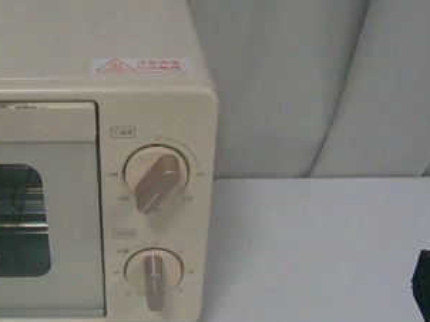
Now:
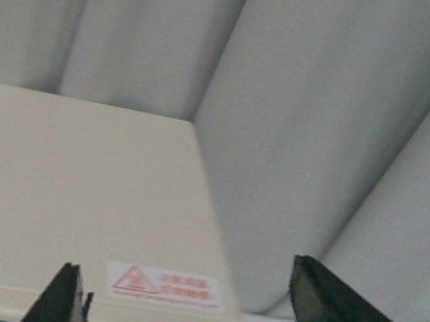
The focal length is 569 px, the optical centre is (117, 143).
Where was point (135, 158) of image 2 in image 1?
[122, 8]
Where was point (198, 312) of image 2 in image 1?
[169, 76]
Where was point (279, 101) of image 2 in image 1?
out of view
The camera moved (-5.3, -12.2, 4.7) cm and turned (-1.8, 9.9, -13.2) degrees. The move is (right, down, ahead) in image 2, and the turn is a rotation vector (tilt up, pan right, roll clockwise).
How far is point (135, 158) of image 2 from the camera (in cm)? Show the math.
Match in image 1: (122, 8)
Lens distortion: small
Without the rotation = (122, 8) rotated by (1.8, -9.9, 13.2) degrees = (57, -19)
Parallax in y = -19 - 158 = -177 px
Pixels from centre = -19 - 143 = -162 px
Depth = (focal length * move down - pixels from centre * move ahead) / parallax = (569 * (-12.2) - (-162) * 4.7) / (-177) = (-6941.8 - (-761.4)) / (-177) = -6180.4 / (-177) = 34.9 cm
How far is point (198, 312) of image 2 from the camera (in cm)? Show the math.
Match in image 1: (169, 76)
Lens distortion: small
Without the rotation = (169, 76) rotated by (1.8, -9.9, 13.2) degrees = (87, 61)
Parallax in y = 61 - 312 = -251 px
Pixels from centre = 61 - 143 = -82 px
Depth = (focal length * move down - pixels from centre * move ahead) / parallax = (569 * (-12.2) - (-82) * 4.7) / (-251) = (-6941.8 - (-385.4)) / (-251) = -6556.4 / (-251) = 26.1 cm
